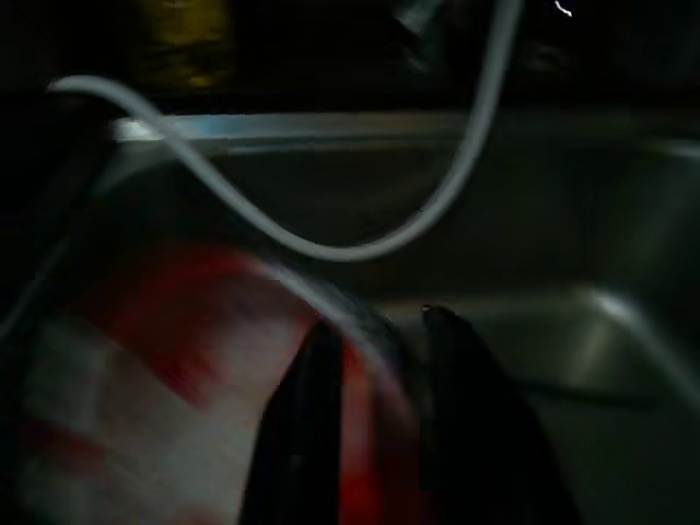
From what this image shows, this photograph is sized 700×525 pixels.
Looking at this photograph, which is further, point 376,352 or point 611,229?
point 611,229

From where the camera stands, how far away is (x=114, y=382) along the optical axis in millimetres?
144

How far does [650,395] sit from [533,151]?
231 mm

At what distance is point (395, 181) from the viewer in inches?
14.08

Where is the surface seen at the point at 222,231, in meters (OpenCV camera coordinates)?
(-0.101, -0.016, 0.339)

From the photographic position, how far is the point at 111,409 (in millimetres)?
141

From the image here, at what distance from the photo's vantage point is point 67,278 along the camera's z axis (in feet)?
0.774

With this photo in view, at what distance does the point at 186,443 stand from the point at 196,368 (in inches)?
0.94

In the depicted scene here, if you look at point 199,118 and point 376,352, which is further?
point 199,118

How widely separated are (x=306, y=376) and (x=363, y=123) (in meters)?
0.290

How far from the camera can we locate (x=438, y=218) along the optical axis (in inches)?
14.60

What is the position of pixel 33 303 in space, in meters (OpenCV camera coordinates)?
(-0.154, 0.025, 0.209)

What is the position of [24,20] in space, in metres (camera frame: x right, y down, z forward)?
(-0.212, -0.149, 0.284)

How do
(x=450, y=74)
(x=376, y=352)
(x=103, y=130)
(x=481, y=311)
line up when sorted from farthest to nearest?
1. (x=481, y=311)
2. (x=450, y=74)
3. (x=103, y=130)
4. (x=376, y=352)

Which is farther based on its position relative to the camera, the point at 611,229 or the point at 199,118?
the point at 611,229

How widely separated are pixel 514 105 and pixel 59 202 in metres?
0.324

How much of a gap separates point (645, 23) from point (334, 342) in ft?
1.414

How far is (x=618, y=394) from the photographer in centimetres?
37.9

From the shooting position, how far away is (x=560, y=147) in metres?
0.354

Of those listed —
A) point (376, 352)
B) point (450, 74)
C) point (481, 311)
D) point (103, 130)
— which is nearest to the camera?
point (376, 352)

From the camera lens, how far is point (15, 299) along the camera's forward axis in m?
0.197

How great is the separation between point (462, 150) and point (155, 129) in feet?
0.751

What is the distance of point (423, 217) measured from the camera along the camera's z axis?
34.6cm
